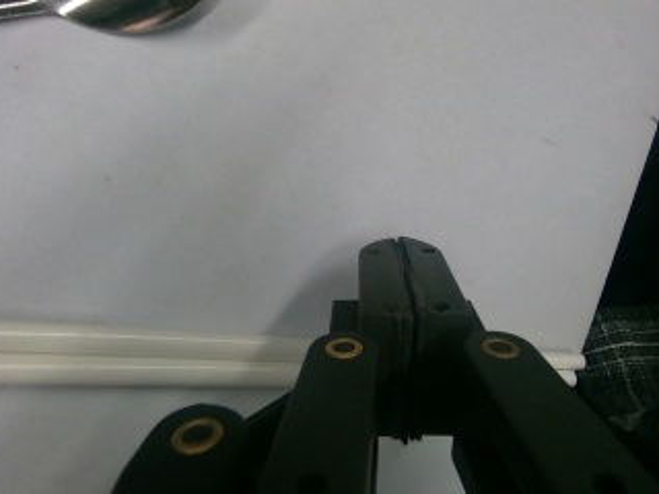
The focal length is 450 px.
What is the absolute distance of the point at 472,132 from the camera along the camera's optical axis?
0.134 m

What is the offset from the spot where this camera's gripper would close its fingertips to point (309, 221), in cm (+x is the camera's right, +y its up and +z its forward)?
(-2.1, 1.4, 0.5)

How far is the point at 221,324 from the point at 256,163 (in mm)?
43

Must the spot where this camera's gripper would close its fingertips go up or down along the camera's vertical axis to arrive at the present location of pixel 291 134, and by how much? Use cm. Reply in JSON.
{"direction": "up", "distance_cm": 3.9}

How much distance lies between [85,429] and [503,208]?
0.117 metres

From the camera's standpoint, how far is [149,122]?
4.76 inches

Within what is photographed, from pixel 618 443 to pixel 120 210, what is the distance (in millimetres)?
110

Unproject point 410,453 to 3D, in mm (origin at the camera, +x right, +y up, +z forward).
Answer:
(16, -41, 88)

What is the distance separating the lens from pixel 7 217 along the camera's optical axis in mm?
109

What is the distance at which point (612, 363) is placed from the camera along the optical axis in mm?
197

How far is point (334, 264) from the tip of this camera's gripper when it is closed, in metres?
0.016

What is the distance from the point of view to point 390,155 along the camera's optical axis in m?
0.127

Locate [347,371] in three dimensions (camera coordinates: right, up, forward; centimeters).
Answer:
(0.3, -1.7, 6.3)

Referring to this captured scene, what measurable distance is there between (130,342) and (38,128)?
2.38 inches

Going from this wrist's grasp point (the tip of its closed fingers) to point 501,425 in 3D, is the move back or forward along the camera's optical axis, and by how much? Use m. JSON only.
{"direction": "back", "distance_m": 0.059}

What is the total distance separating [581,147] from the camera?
0.138 metres

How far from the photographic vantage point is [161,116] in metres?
0.122

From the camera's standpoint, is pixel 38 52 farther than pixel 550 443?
Yes

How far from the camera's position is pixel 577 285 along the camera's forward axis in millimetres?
122

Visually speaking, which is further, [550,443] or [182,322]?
[182,322]

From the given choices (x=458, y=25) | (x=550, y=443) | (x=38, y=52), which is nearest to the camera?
(x=550, y=443)

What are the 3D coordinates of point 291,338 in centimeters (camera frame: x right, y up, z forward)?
(-0.9, -2.2, 10.8)

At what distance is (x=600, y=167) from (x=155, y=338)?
137mm

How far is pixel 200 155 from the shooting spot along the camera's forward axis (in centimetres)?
12.0

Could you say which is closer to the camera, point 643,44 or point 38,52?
point 38,52

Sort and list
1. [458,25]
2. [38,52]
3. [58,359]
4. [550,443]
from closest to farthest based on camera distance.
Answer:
[550,443] < [58,359] < [38,52] < [458,25]

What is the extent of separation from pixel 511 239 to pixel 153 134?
0.102 meters
